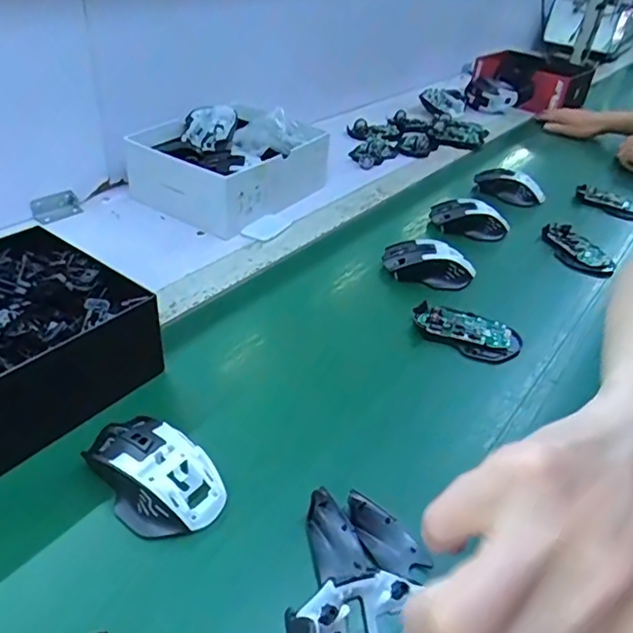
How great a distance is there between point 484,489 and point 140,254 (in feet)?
1.975

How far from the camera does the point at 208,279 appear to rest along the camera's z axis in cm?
65.2

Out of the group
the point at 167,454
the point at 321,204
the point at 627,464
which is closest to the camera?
the point at 627,464

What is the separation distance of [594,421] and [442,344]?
0.403 meters

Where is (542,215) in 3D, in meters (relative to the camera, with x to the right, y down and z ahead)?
(0.335, -0.149, 0.821)

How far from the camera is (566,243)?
75.5 cm

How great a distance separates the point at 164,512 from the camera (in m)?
0.384

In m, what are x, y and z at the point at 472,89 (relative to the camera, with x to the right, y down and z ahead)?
(0.362, -0.528, 1.287)

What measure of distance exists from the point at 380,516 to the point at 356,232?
0.469m

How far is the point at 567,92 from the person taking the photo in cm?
134.5

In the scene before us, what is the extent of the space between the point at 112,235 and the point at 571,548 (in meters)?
0.679

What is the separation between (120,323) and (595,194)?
76.1cm

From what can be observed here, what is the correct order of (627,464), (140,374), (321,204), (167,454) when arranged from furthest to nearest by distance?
(321,204) → (140,374) → (167,454) → (627,464)

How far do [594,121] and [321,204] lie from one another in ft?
1.991

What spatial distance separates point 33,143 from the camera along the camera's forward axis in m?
0.782

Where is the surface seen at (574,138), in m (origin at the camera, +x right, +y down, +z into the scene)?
(0.519, -0.357, 1.112)

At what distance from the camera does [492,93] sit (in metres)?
1.274

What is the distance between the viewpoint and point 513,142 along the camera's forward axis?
1.105 m

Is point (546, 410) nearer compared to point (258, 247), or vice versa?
point (546, 410)

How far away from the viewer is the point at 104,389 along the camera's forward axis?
0.474 metres

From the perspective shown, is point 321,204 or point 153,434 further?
point 321,204

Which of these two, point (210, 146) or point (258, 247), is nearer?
point (258, 247)

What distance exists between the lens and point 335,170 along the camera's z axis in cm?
90.3
